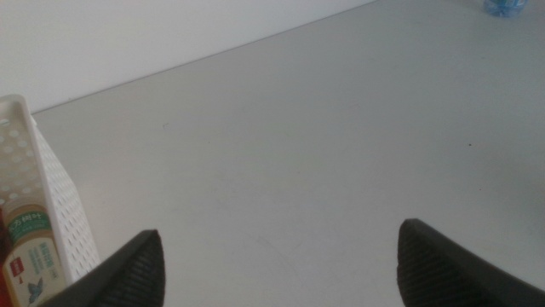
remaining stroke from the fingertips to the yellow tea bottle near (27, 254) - 20.9 cm
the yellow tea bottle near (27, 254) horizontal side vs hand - left
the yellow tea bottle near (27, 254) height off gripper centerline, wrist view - 14.9 cm down
